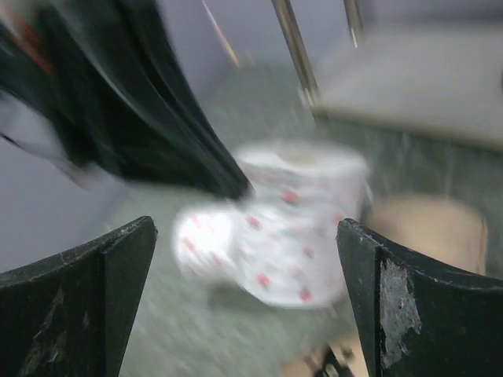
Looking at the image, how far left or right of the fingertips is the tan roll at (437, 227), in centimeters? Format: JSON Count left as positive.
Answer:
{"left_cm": -17.4}
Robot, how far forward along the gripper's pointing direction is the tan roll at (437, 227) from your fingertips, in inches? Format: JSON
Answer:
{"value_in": 2.9}
